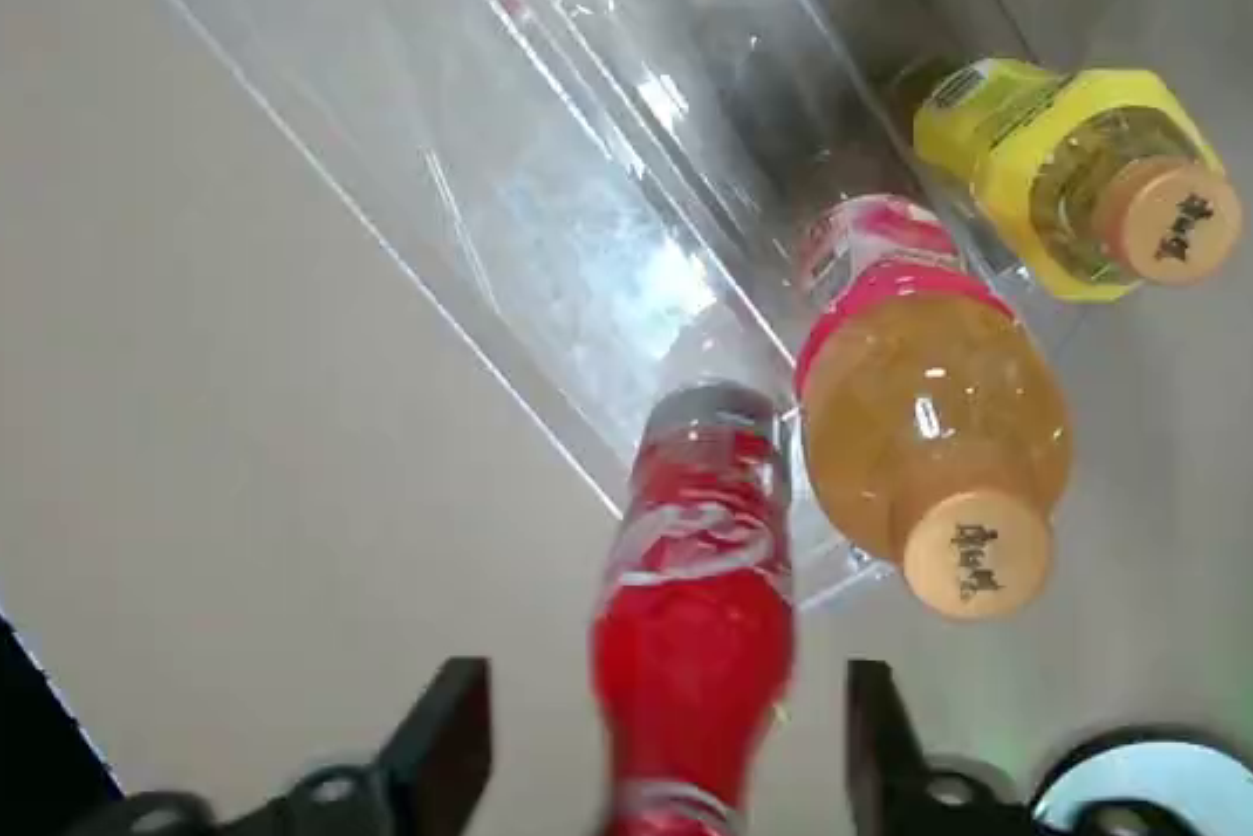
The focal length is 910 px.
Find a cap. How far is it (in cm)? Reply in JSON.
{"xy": [1167, 214], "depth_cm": 21.9}
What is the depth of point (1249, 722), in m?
0.545
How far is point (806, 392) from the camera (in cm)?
23.5
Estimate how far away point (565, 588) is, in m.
0.538
